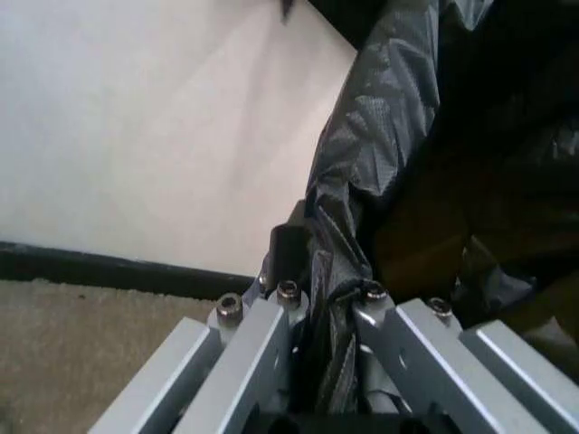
Q1. The surface at x=184, y=288 — depth, in cm? Format: JSON
A1. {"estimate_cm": 50.7}

Q2. The surface at x=127, y=23 — depth, in cm? Format: JSON
A2. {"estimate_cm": 29.7}

Q3. The surface at x=139, y=245 — depth, in cm? Format: JSON
A3. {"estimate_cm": 44.6}

Q4. The surface at x=502, y=362 — depth, in cm? Format: JSON
A4. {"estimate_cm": 7.0}

Q5. The surface at x=223, y=238 — depth, in cm? Format: JSON
A5. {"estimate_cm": 47.7}

Q6. The surface at x=501, y=359 — depth, in cm? Format: JSON
A6. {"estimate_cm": 7.0}

Q7. Give me the range from the camera to the surface at x=179, y=362. [cm] Format: JSON
A7. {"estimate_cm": 7.1}

